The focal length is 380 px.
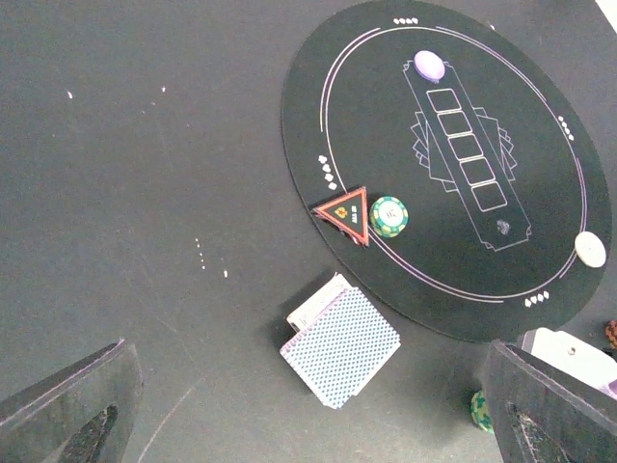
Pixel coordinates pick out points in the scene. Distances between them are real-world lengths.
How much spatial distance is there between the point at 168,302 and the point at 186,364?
0.055 meters

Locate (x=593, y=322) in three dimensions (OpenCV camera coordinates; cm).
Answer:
(34.9, 10.8, 45.9)

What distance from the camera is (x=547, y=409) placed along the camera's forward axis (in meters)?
0.073

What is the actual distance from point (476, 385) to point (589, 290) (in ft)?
0.710

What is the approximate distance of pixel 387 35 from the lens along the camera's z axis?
0.512 m

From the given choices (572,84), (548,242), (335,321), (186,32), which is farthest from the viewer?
(572,84)

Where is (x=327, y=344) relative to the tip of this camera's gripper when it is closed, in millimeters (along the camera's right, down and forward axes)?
(15, 61, 227)

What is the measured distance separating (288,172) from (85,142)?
195 mm

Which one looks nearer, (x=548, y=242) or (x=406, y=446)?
(x=406, y=446)

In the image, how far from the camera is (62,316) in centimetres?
30.1

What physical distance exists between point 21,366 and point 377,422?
297 mm

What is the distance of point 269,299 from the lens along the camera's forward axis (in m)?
0.355

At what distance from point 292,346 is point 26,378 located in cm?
20.2

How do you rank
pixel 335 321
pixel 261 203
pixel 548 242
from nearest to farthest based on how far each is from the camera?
1. pixel 335 321
2. pixel 261 203
3. pixel 548 242

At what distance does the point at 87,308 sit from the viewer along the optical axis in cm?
30.8

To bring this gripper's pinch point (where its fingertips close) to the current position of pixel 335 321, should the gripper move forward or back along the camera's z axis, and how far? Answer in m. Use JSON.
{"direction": "forward", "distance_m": 0.235}

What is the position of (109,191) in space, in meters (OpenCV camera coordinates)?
(-0.181, -0.039, 0.342)

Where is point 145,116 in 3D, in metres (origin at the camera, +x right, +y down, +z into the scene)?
(-0.163, -0.118, 0.375)

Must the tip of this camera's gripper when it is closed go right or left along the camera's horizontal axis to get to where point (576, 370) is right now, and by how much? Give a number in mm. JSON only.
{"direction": "right", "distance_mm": 180}

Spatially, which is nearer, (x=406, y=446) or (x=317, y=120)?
(x=406, y=446)

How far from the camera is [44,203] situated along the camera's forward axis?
32.3 cm

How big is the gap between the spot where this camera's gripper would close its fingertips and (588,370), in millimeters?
253

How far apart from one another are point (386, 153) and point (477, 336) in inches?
8.93

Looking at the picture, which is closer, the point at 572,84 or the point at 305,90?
the point at 305,90

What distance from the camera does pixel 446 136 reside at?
48.3 centimetres

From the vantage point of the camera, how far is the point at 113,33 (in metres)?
0.393

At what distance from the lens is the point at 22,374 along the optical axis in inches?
11.09
